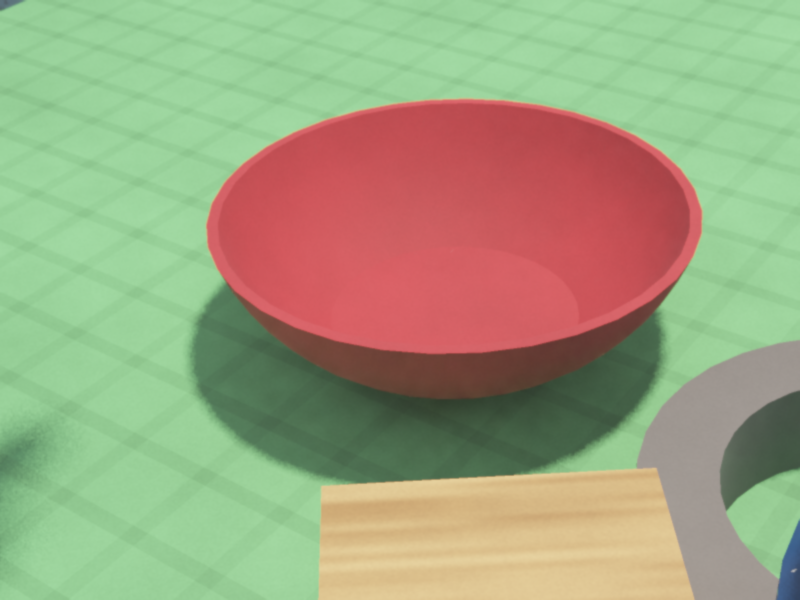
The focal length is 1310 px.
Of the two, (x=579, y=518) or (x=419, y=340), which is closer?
(x=579, y=518)

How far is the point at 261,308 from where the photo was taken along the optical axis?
0.303 m

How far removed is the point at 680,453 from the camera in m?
0.275

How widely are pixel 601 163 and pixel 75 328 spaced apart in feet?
0.506

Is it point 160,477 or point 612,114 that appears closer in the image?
point 160,477

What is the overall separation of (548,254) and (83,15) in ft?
0.902

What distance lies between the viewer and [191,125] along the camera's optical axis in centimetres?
46.5

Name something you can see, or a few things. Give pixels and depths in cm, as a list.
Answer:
- bowl [454, 243]: 38.4 cm

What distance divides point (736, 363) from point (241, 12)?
31.9 centimetres

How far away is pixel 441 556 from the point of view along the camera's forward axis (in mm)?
216

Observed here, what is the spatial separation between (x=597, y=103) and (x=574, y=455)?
189 mm

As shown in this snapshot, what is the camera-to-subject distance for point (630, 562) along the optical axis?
213mm

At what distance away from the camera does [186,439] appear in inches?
12.72

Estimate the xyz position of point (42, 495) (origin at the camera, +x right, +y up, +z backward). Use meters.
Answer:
(-0.084, -0.046, -0.309)

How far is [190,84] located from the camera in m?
0.494

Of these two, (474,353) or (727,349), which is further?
(727,349)

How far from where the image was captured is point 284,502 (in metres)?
0.303

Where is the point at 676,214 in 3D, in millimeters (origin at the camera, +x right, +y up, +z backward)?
(71, 22, -339)
